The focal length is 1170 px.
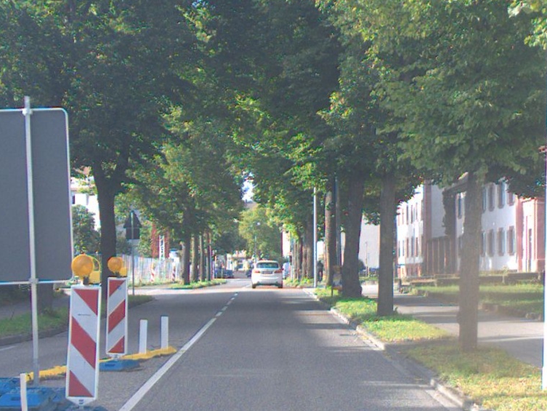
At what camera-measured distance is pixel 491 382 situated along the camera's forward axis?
13704 mm

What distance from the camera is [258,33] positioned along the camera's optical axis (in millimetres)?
38771

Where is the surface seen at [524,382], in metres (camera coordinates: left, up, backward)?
(-2.91, -1.96, -13.39)

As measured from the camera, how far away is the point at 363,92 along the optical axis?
2778 cm

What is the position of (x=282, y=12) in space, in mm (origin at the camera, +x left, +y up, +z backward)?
(-294, 5530, -35551)

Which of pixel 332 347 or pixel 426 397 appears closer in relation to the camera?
pixel 426 397

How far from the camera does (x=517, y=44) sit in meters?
16.2

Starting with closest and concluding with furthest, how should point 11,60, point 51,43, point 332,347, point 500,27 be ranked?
point 500,27 → point 332,347 → point 11,60 → point 51,43

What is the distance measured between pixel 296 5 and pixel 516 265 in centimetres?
3858

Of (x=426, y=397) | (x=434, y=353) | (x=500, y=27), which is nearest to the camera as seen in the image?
(x=426, y=397)

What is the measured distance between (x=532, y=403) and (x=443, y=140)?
6145mm

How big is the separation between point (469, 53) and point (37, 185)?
7350mm

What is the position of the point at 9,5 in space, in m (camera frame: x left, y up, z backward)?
(6.71, 4.85, -30.68)

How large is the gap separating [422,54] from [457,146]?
1473 millimetres

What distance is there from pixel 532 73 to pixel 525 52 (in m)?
0.34

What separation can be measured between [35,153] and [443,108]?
306 inches

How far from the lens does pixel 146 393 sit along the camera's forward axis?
13.6m

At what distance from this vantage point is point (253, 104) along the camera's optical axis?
4885cm

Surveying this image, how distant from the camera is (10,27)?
26.0 metres

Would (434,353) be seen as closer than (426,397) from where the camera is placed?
No

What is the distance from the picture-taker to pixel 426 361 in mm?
16792

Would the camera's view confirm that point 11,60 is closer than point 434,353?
No

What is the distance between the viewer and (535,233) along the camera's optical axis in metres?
66.7
